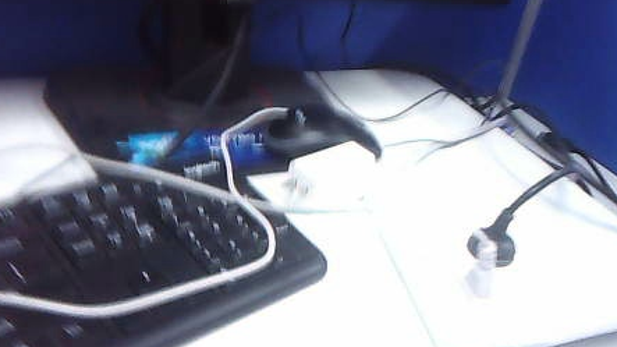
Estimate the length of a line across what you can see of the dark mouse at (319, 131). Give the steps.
Actual size ≈ 9.7 cm
Opposite edges: (266, 131), (369, 131)
Size in the image = 369 − 266 = 103 px
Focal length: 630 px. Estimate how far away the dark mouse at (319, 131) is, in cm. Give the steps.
Distance from the camera = focal length × actual size / size in the image = 630 × 9.7 / 103 = 59.3 cm
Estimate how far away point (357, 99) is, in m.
0.73
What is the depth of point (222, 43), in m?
0.59
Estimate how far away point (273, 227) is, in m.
0.45
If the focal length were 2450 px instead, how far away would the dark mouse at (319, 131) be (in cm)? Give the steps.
Distance from the camera = focal length × actual size / size in the image = 2450 × 9.7 / 103 = 230.7 cm
